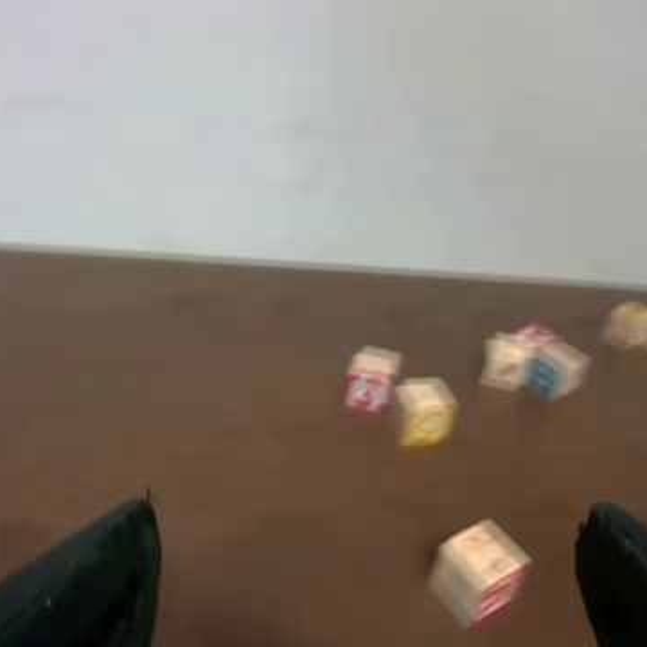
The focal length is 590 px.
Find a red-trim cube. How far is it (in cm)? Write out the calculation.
Location: (478, 570)
Edge pixels: (442, 603), (511, 540)
Size in the image = √((511 − 442)² + (603 − 540)²) = 93 px
Physical size ≈ 4.7 cm
Depth = focal length × physical size ÷ size in the image = 590 × 4.7 ÷ 93 = 29.8 cm
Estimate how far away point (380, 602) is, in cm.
28.6
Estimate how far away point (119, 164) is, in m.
0.540
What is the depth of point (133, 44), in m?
0.496
